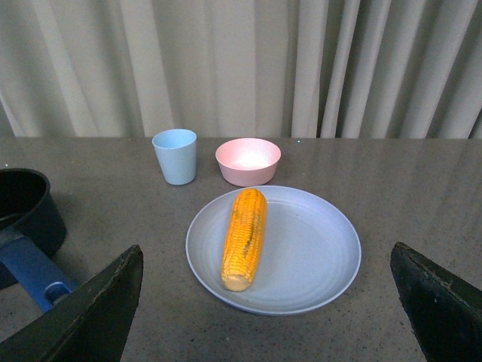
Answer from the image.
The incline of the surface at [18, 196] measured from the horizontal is 85°.
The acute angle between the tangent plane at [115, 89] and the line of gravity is 3°.
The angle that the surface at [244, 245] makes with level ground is 15°.
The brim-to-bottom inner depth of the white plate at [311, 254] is 2.3 cm.
